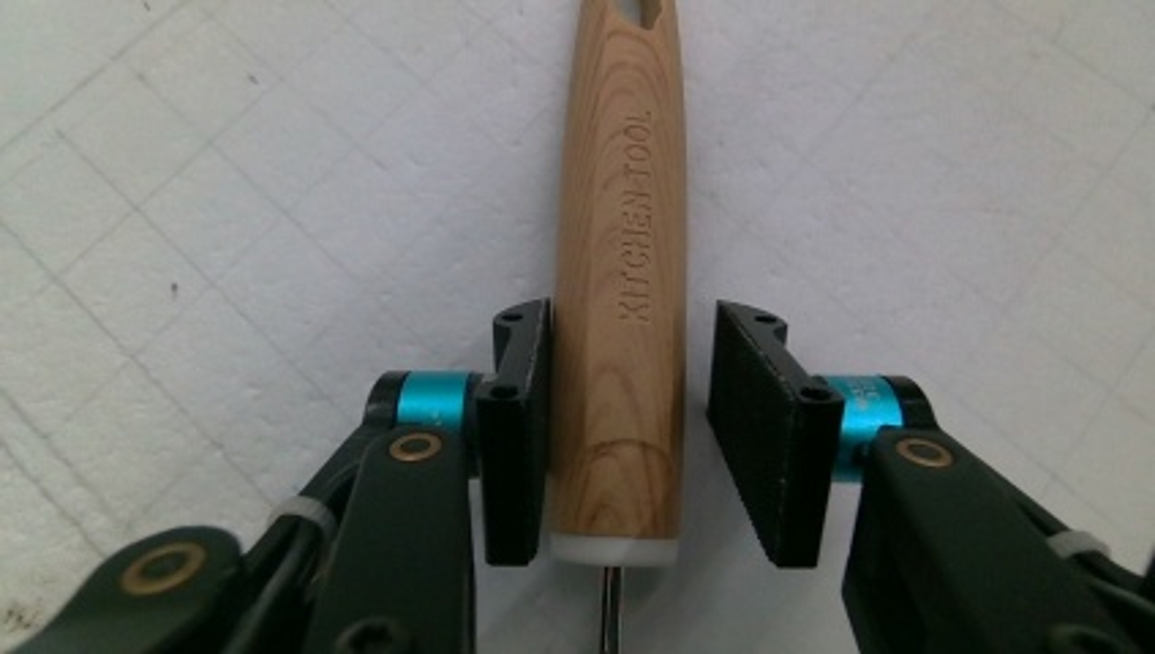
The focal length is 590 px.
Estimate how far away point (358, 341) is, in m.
0.113
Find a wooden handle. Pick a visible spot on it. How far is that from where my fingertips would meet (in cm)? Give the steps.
Where the fingertips would meet: pixel (628, 366), depth ≈ 11.4 cm
Wooden handle: pixel (619, 309), depth ≈ 9.4 cm
Ahead = object depth − fingertip depth = 9.4 − 11.4 = -2.0 cm
Right of the fingertips ≈ -0.3 cm
Down from the fingertips ≈ -1.0 cm
Straight-line distance = √(ahead² + right² + down²) = √((-2.0)² + (-0.3)² + (-1.0)²) = 2.3 cm
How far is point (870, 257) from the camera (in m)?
0.117
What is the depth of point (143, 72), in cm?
12.6
